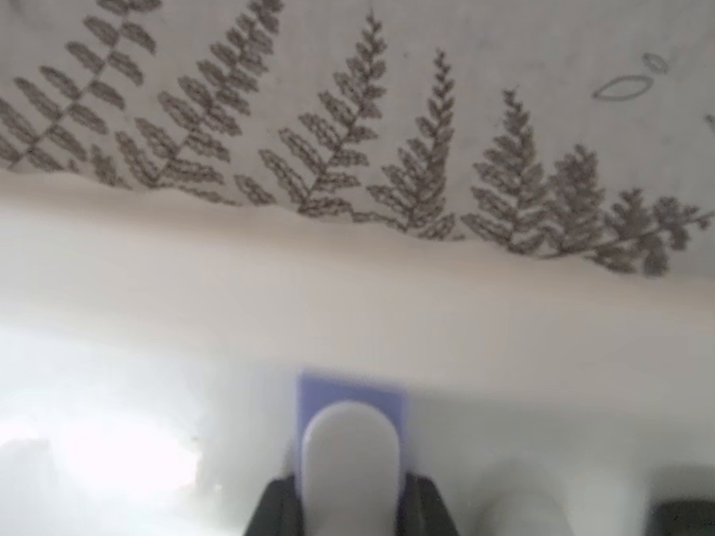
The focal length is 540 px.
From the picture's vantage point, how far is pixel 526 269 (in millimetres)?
91

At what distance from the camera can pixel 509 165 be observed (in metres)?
0.089

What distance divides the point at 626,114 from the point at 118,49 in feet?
0.278

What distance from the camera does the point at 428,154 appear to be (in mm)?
89

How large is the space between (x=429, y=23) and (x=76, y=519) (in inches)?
4.05

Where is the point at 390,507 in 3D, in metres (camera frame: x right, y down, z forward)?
(0.005, 0.036, 0.093)

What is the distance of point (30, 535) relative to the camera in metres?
0.103

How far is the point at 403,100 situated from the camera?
0.087 m

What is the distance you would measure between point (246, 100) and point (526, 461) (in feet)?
0.250

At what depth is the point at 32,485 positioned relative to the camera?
0.100 meters

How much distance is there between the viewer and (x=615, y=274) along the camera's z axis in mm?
94

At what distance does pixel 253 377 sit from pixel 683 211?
78mm

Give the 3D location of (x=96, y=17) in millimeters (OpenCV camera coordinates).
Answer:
(-43, -38, 83)

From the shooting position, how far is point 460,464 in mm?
99

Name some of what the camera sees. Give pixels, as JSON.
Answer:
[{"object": "white storage box", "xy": [87, 255]}]
